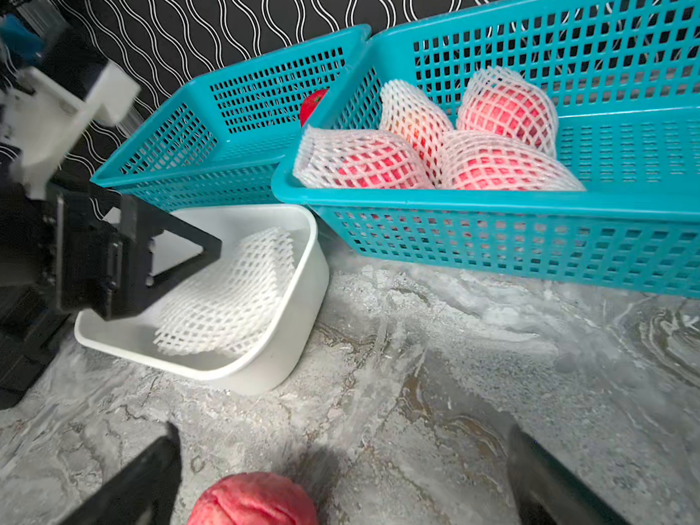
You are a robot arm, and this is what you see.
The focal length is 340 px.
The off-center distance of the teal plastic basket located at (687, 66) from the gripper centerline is 293mm to the right.
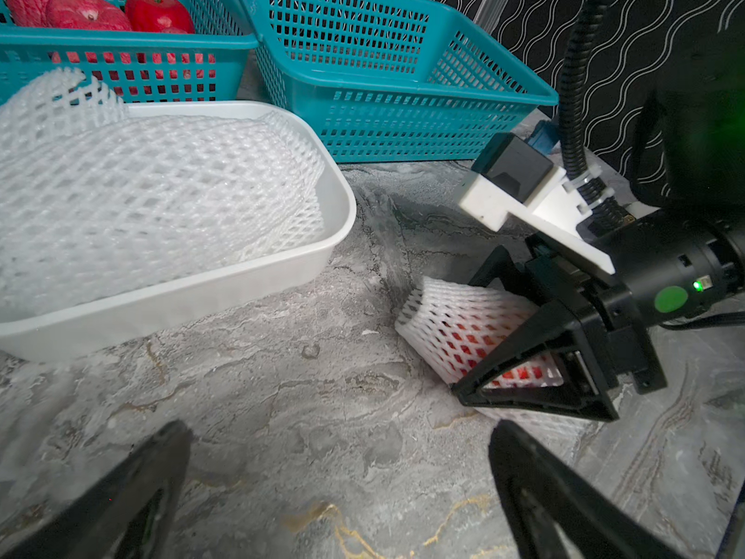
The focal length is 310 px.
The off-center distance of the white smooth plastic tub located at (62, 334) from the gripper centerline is 140mm to the left.
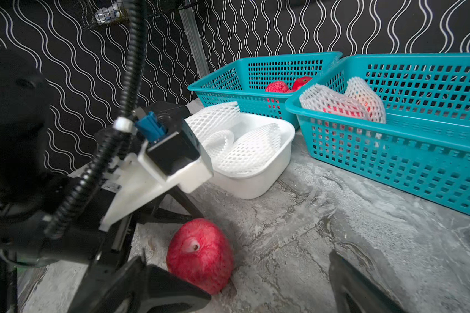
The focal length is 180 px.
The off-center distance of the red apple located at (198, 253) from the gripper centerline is 44mm to the left.
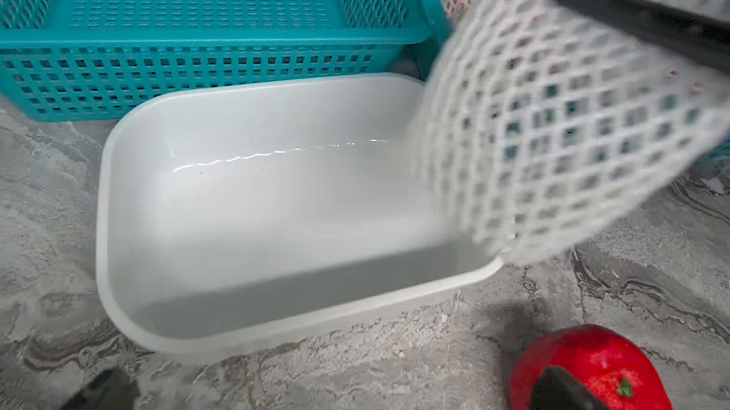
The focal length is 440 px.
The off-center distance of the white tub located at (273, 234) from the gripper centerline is 45mm to the left.
